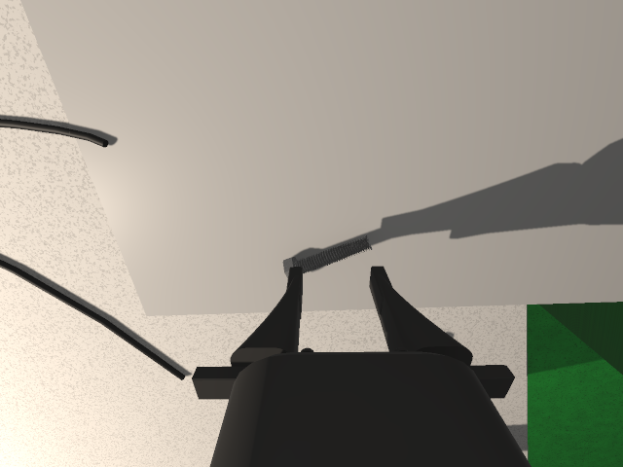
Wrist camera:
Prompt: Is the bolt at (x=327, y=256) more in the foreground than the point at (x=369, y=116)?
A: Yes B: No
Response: B

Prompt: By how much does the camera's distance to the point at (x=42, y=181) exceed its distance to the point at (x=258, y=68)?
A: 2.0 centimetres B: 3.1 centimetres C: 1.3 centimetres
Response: B

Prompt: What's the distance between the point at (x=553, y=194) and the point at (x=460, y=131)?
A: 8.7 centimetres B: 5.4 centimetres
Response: A

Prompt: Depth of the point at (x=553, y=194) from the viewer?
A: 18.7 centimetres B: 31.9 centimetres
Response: A

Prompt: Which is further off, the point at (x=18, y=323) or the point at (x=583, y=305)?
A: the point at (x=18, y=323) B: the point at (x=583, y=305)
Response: B

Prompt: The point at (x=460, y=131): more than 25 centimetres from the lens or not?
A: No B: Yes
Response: A

